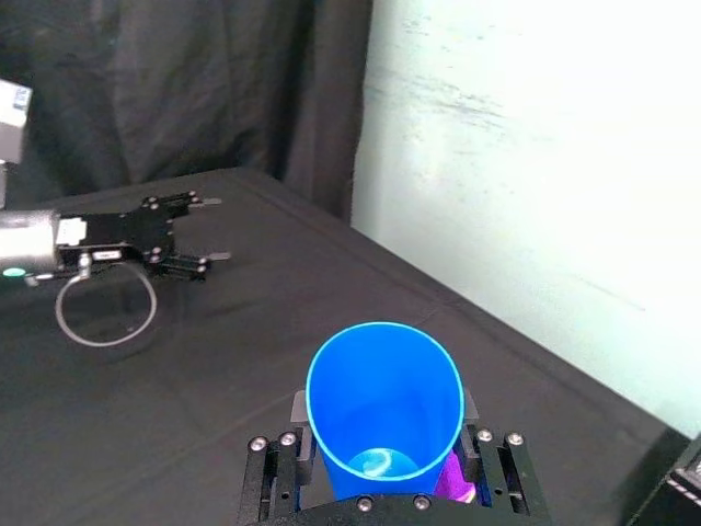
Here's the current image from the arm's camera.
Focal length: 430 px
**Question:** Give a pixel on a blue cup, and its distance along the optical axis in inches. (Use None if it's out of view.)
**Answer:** column 383, row 407, 7.6 inches

